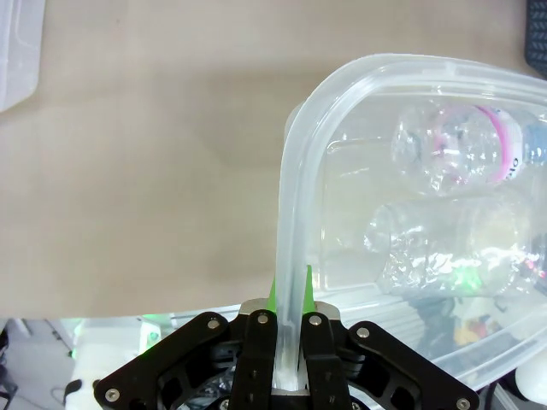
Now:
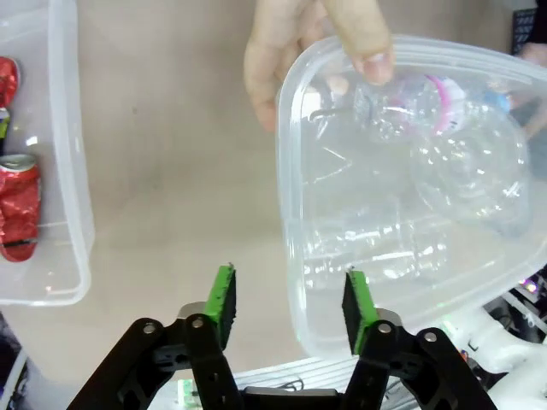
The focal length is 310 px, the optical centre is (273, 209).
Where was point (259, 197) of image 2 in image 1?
[242, 34]
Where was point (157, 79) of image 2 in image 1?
out of view
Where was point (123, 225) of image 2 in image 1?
[72, 70]
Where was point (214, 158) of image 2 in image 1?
out of view
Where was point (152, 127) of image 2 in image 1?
out of view
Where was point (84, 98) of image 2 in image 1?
out of view
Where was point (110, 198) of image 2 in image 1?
[63, 37]
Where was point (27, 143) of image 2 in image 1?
out of view
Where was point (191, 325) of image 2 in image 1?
on the gripper
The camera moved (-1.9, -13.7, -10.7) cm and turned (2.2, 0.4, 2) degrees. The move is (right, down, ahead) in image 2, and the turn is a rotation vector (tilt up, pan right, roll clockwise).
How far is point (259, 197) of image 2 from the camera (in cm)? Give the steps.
In image 1: (242, 34)
Lens distortion: too large to triangulate
Depth ~ 36.6 cm
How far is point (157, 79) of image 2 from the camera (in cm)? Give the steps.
In image 1: out of view, so can't triangulate
Depth ~ 29.0 cm
